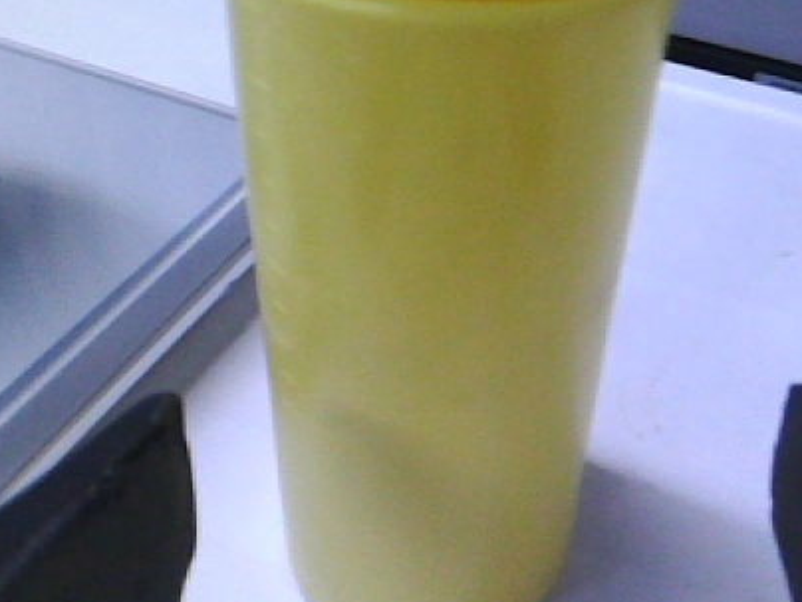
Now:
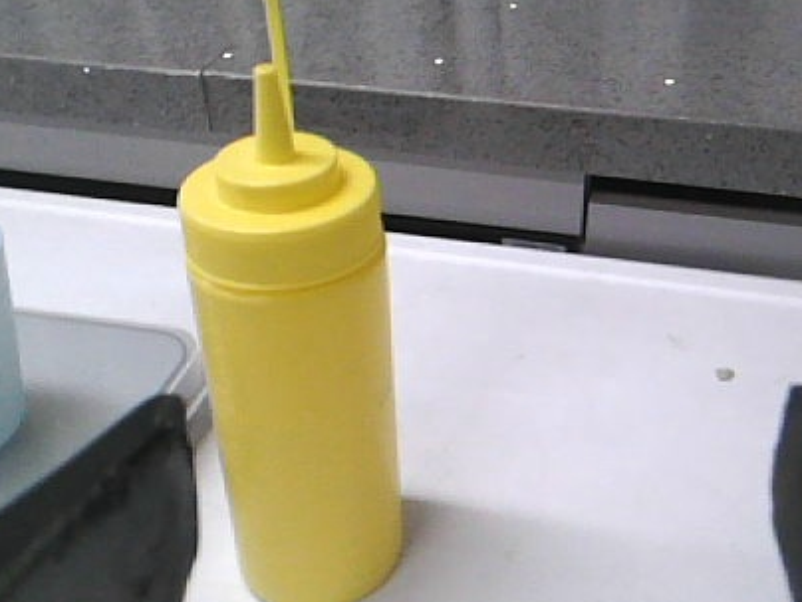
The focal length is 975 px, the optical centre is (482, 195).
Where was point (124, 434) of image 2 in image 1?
on the gripper
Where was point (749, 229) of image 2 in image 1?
out of view
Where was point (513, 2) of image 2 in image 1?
out of view
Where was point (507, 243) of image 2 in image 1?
[762, 80]
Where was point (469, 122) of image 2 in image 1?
out of view
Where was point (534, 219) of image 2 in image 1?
out of view
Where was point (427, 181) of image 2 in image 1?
out of view
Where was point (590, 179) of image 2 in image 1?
out of view
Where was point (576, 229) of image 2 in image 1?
out of view
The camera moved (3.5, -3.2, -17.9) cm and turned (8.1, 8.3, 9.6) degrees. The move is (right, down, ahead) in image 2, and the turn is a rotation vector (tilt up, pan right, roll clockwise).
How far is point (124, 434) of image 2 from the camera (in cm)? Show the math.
In image 1: it moves with the camera, so can't triangulate
Depth ≈ 10.2 cm
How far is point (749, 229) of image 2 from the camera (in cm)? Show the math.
In image 1: out of view, so can't triangulate
Depth ≈ 54.6 cm
